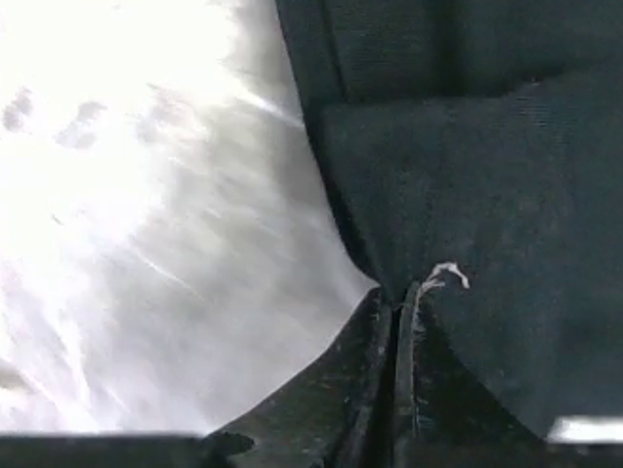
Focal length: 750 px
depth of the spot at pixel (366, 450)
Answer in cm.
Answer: 7.4
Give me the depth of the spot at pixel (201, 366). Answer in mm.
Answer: 186
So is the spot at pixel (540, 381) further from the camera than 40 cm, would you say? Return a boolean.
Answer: False
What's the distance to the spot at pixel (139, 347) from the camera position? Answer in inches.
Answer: 7.2
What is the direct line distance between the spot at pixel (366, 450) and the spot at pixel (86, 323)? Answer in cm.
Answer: 12.0
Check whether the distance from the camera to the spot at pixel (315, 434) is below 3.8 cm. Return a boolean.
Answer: False
